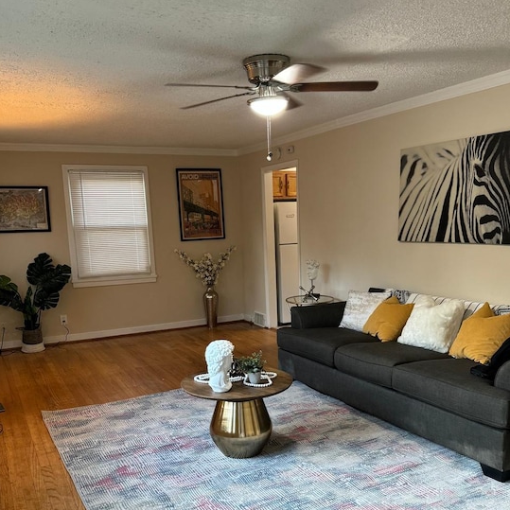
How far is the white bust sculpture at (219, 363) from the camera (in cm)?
331.8
